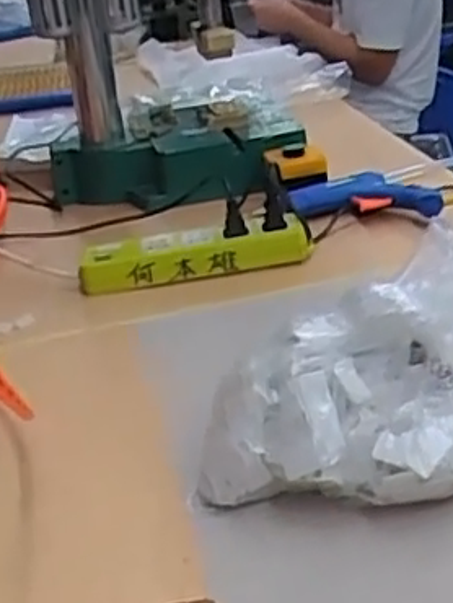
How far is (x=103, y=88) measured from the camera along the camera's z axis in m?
1.324

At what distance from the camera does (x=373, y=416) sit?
0.600 m

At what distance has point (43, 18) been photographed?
110.2 cm

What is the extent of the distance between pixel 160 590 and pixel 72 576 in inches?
2.15

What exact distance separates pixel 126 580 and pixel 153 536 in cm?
4.2

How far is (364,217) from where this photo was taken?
1057 millimetres

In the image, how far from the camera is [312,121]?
5.068 ft

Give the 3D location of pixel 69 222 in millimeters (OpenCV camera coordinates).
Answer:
(-194, -99, 1138)

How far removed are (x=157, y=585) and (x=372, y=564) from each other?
0.436ft

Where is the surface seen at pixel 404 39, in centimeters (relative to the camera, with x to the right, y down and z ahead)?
(38.2, -56.1, 189.4)

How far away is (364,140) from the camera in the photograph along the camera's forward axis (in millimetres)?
1627

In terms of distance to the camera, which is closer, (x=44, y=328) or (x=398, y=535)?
(x=398, y=535)

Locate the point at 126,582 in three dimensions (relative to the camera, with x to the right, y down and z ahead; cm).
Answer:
(-6.0, 16.9, 56.9)

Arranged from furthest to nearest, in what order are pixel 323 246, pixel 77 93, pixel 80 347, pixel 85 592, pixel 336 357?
pixel 77 93
pixel 323 246
pixel 80 347
pixel 336 357
pixel 85 592

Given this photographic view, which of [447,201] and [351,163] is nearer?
[447,201]

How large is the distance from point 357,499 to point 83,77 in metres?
0.852

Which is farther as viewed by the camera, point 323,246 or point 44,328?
point 323,246

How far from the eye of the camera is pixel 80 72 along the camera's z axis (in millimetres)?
1261

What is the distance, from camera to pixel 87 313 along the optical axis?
93.2cm

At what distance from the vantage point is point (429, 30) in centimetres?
190.5

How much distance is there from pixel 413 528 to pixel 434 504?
0.022m

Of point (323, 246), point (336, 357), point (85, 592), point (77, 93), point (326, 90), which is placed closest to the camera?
point (85, 592)

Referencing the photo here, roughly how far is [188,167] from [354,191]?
24.9 centimetres
